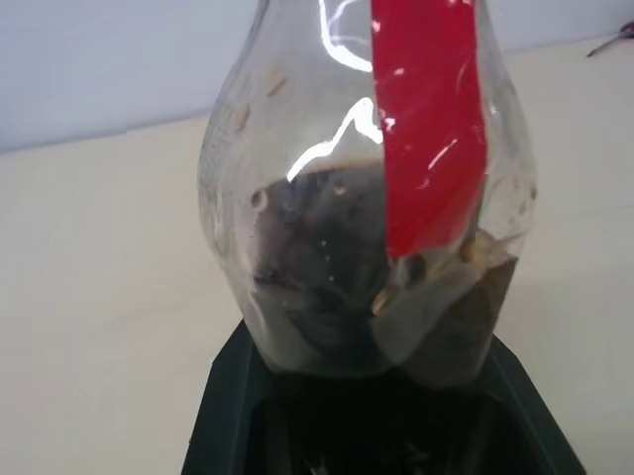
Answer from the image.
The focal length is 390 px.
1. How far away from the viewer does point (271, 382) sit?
63 millimeters
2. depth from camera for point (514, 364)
73 millimeters
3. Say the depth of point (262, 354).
65 millimeters
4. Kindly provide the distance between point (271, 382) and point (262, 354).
5 millimeters
